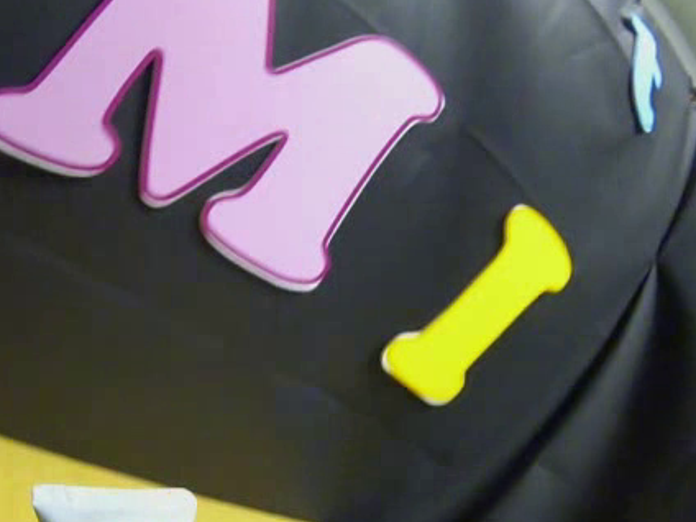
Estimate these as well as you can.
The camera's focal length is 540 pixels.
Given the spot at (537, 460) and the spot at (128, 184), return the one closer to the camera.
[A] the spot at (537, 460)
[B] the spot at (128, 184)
B
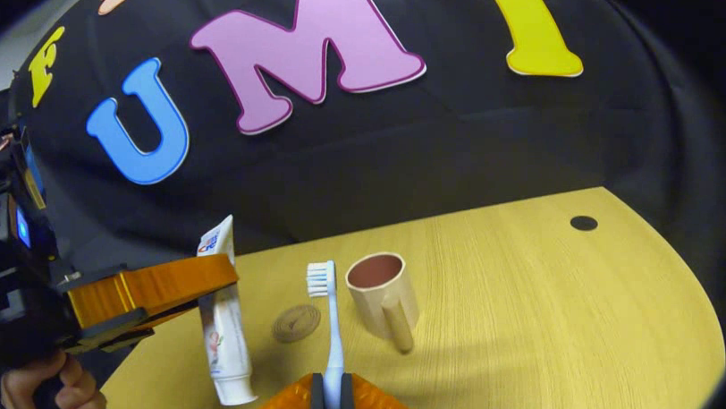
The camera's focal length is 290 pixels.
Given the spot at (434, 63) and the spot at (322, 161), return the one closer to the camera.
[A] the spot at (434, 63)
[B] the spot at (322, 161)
A
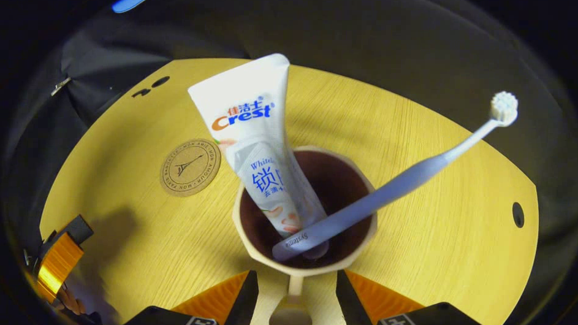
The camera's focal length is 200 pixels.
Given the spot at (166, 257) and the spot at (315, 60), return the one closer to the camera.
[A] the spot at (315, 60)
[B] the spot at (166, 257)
B
